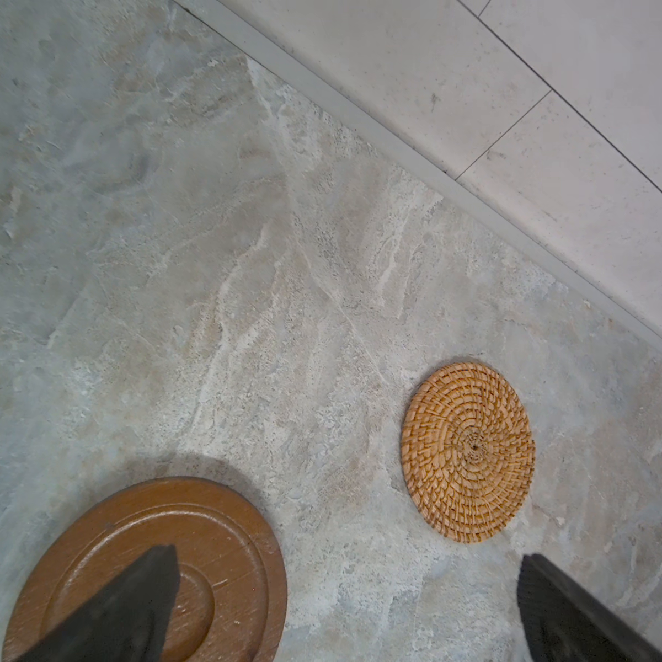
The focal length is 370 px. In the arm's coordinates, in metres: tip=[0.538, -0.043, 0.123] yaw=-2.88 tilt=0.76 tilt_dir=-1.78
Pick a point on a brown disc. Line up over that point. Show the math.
Brown disc: pixel (229, 612)
Going straight down, the gripper lands at: (261, 498)
Offset right in the image ~ -0.014 m
Offset up in the image ~ -0.047 m
Image right, in the arm's axes = (cos(yaw), sin(yaw)) = (cos(-2.88), sin(-2.88)) = (-0.966, -0.259)
Image up, in the arm's axes = (-sin(yaw), cos(yaw)) = (0.259, -0.966)
Move = offset right * image right + offset up * image up = -0.014 * (-0.966, -0.259) + (-0.047) * (0.259, -0.966) = (0.001, 0.049) m
Goal = tip + move = (0.538, -0.043) + (0.001, 0.049) = (0.539, 0.006) m
Distance to move = sqrt(0.001**2 + 0.049**2) = 0.049 m
Lined up already (within 0.02 m)? 0.049 >= 0.02, so no
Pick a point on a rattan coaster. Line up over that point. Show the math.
Rattan coaster: pixel (468, 449)
Going straight down, the gripper lands at: (261, 498)
Offset right in the image ~ 0.133 m
Offset up in the image ~ 0.020 m
Image right, in the arm's axes = (cos(yaw), sin(yaw)) = (cos(-2.88), sin(-2.88)) = (-0.966, -0.259)
Image up, in the arm's axes = (-sin(yaw), cos(yaw)) = (0.259, -0.966)
Move = offset right * image right + offset up * image up = 0.133 * (-0.966, -0.259) + 0.020 * (0.259, -0.966) = (-0.123, -0.054) m
Goal = tip + move = (0.538, -0.043) + (-0.123, -0.054) = (0.415, -0.097) m
Distance to move = sqrt((-0.123)**2 + (-0.054)**2) = 0.134 m
Lined up already (within 0.02 m)? 0.134 >= 0.02, so no
